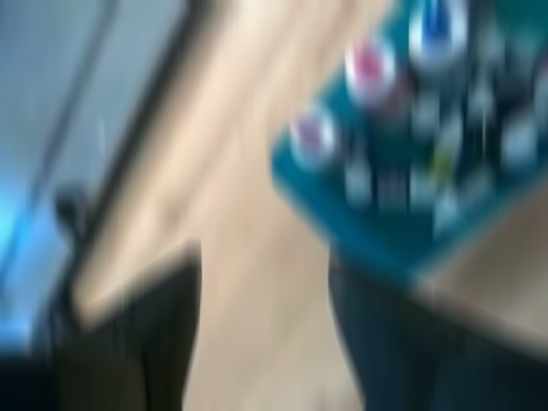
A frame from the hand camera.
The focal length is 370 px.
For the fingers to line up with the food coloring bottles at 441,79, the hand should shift 0.104 meters right.
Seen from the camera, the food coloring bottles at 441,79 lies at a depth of 0.206 meters.
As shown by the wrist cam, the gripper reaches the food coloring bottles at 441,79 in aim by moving up.
